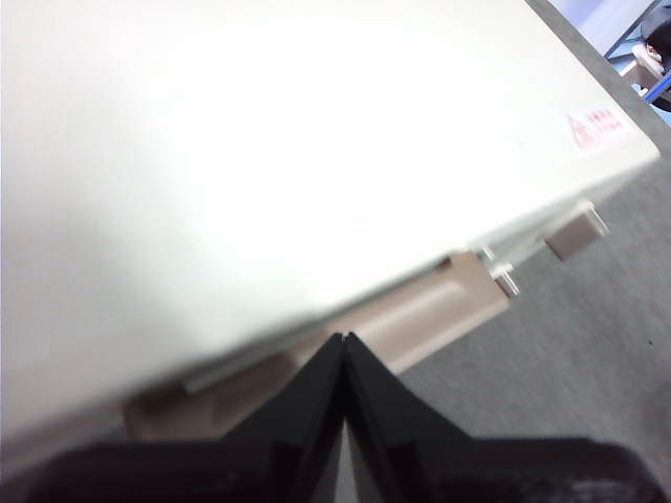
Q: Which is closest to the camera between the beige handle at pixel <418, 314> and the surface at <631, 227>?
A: The beige handle at pixel <418, 314> is closer to the camera.
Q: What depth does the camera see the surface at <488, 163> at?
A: Close to 20.8 cm.
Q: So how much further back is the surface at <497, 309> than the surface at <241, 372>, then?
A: About 4.3 cm further away.
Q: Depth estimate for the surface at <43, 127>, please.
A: I'd estimate 15.0 cm.
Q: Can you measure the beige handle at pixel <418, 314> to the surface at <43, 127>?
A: Best guess: 13.8 cm.
